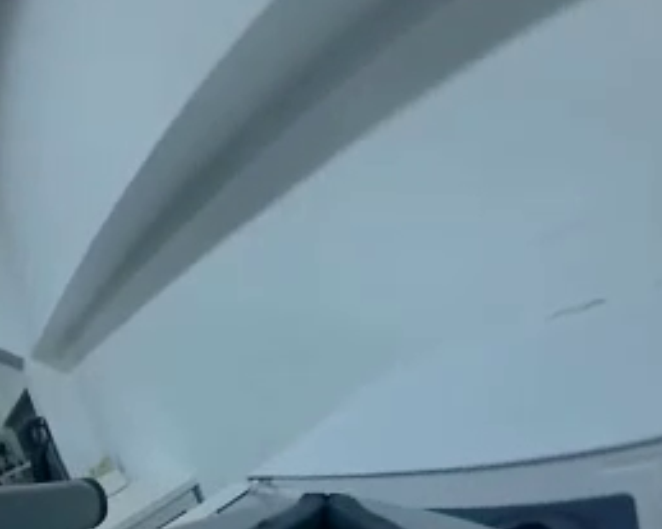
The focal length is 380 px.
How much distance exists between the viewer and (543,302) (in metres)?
0.458

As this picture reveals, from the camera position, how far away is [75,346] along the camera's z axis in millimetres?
1607

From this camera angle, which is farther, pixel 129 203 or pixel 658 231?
pixel 129 203

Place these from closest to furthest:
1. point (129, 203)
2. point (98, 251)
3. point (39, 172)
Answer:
1. point (129, 203)
2. point (98, 251)
3. point (39, 172)

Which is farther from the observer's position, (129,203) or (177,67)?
(129,203)

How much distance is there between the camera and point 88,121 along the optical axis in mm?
816

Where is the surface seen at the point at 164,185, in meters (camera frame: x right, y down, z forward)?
(-0.352, -0.173, 0.782)

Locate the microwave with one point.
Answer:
[601,512]

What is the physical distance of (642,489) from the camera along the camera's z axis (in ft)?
0.471

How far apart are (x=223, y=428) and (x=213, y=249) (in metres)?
0.479

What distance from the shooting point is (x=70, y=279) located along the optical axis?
102.8 centimetres

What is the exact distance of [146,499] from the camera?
3.273 feet

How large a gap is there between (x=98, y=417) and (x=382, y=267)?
69.01 inches

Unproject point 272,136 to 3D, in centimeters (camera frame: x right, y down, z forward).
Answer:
(-10.7, -23.5, 69.3)

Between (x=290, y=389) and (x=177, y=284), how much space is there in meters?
0.420

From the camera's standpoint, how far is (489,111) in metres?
0.465

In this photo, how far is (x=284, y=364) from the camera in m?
0.762

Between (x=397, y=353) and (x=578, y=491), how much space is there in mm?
439
